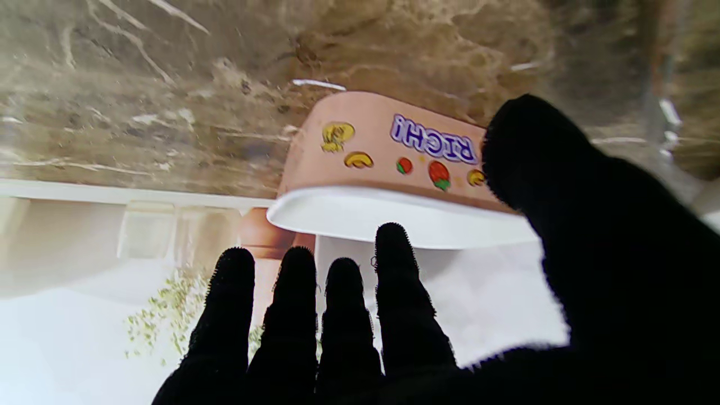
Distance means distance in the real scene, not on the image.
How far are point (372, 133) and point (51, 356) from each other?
0.547m

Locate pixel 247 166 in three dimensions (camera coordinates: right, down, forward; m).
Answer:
(-0.093, -0.031, 0.277)

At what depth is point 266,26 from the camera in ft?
0.390

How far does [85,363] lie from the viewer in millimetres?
408

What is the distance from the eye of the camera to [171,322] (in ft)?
1.421

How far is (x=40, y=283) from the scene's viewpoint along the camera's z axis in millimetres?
431

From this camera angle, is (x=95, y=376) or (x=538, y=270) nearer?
(x=95, y=376)

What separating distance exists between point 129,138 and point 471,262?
482 millimetres

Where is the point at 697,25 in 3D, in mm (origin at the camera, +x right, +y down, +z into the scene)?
(121, -62, 104)

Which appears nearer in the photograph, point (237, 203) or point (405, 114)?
point (405, 114)

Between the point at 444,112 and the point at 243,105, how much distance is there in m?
0.113

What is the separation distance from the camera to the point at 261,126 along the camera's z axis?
0.199 m

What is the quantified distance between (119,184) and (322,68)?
35.5 cm

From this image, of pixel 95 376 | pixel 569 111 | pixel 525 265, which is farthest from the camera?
pixel 525 265

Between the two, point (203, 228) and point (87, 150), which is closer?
point (87, 150)

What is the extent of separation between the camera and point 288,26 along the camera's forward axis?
0.119 meters

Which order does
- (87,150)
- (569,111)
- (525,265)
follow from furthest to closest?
(525,265) > (87,150) > (569,111)

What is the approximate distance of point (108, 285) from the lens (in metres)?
0.439

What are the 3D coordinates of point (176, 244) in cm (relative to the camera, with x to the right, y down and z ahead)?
(-26.3, 6.5, 46.2)

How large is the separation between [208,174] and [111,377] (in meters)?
0.333

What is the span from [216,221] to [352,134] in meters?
0.395

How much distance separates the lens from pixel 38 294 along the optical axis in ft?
1.402

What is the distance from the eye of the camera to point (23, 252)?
0.442 meters
